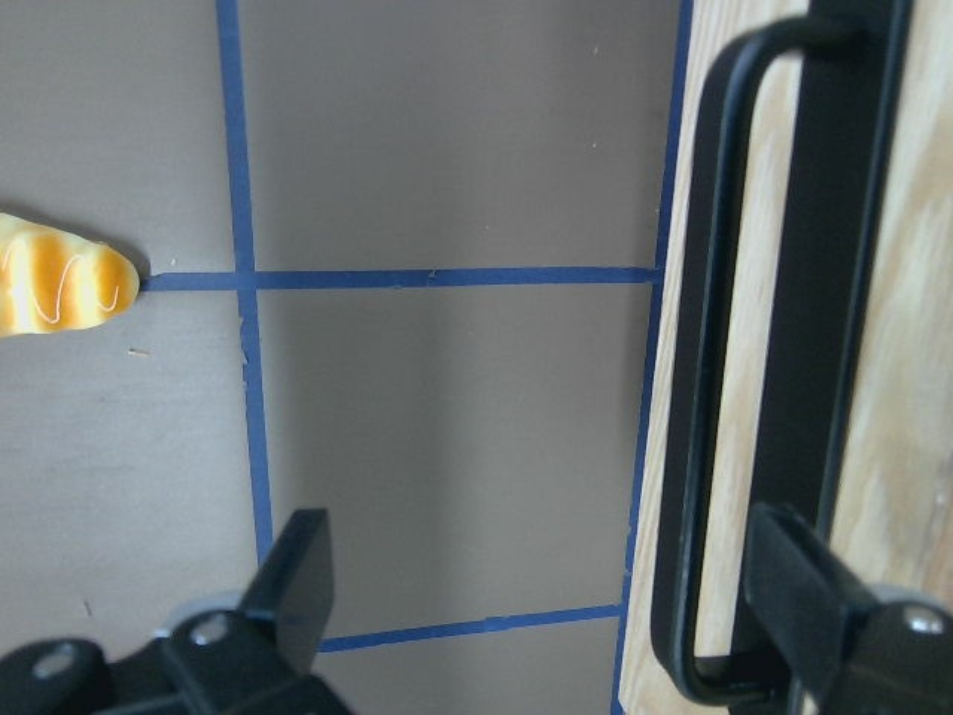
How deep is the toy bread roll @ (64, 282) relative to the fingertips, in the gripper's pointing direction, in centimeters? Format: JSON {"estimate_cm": 18}
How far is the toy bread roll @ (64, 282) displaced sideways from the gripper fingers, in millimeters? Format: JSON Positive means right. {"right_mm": -216}
